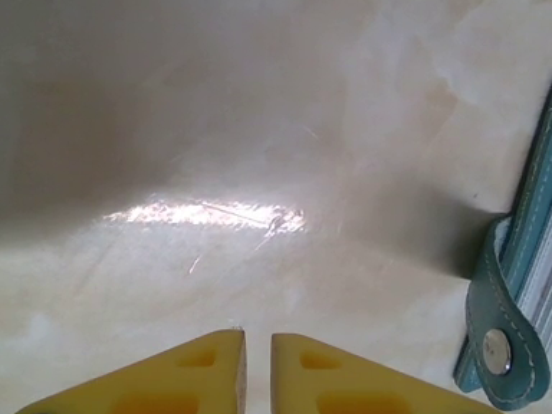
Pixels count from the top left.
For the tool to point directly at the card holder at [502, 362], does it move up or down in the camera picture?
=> down
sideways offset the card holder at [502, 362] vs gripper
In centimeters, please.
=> 5.2 right
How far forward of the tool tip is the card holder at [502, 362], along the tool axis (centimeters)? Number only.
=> 1.9
